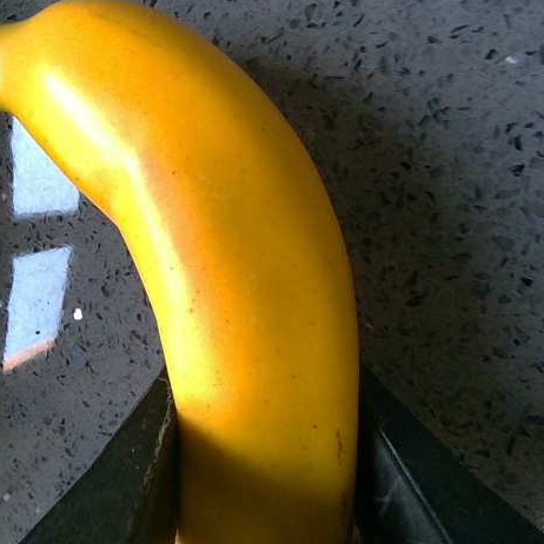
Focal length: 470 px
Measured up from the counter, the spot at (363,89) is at 0.0 centimetres.
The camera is 10.7 centimetres above the counter.
